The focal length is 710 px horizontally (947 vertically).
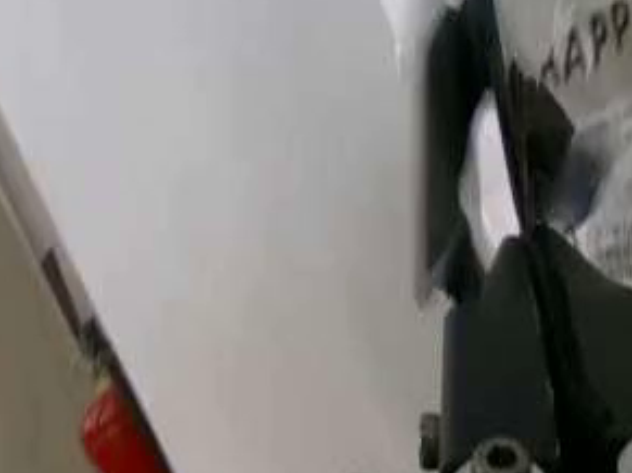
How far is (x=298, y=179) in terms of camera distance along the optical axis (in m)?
0.594

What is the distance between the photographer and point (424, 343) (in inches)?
21.51

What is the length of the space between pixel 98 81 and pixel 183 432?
315 mm

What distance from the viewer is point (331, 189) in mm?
570

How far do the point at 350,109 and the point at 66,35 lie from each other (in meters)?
0.387

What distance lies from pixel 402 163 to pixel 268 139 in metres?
0.143

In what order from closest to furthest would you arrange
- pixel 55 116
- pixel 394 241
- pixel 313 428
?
pixel 394 241 → pixel 313 428 → pixel 55 116

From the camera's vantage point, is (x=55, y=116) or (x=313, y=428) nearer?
(x=313, y=428)

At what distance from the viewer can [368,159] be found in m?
0.531

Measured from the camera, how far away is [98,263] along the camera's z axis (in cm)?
89.1

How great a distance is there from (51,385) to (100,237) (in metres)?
1.409

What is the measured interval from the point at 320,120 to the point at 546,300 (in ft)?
1.459

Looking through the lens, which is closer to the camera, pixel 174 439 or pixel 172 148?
pixel 172 148

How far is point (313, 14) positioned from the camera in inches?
20.86

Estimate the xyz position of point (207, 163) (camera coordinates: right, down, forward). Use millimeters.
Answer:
(-94, -49, 677)

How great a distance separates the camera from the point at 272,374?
0.704 metres

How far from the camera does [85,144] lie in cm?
82.8

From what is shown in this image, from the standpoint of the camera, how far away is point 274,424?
0.728 meters

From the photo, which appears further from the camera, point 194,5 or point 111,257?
point 111,257

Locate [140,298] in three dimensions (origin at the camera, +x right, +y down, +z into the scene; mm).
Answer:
(-191, 53, 846)

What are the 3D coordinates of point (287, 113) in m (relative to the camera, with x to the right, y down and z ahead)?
(-0.019, -0.073, 0.580)

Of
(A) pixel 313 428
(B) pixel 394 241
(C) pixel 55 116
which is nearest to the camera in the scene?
(B) pixel 394 241

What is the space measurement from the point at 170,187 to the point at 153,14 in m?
0.129
